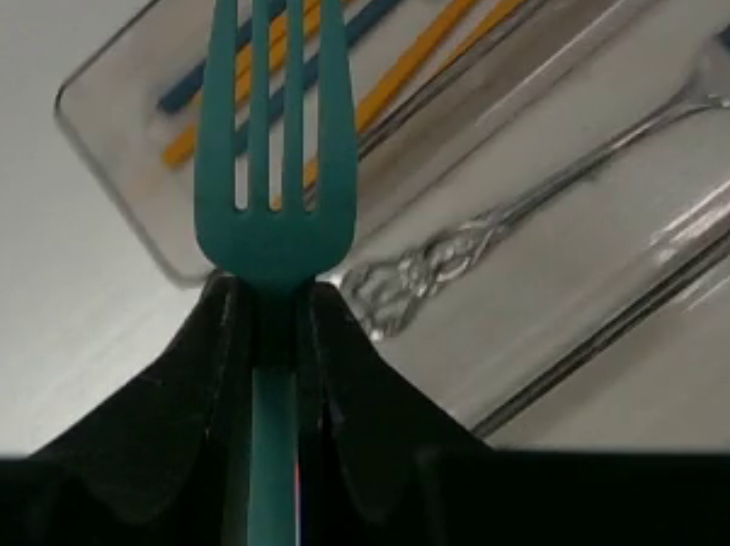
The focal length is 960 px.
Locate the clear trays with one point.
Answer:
(110,137)

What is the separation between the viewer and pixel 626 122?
1.006ft

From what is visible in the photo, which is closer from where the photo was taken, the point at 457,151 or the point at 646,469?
the point at 646,469

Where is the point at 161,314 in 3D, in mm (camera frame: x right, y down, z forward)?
(-73, 14, 341)

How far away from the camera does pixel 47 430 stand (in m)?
0.350

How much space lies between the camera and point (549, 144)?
31.2cm

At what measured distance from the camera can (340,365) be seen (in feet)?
0.348

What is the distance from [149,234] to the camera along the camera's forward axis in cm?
34.2

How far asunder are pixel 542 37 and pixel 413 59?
42 mm

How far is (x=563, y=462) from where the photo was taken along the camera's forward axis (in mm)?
36

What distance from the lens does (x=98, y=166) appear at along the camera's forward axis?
34.7cm

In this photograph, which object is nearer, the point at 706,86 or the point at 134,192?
the point at 706,86

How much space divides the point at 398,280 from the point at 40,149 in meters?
0.146

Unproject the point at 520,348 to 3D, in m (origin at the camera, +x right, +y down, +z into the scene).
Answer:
(0.048, 0.023, 0.313)

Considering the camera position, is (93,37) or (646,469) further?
(93,37)

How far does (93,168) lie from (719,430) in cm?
22.7

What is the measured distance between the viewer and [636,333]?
0.306 m

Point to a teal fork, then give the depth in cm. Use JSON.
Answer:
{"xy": [275, 234], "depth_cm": 13.8}

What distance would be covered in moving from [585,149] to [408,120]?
5.7 centimetres
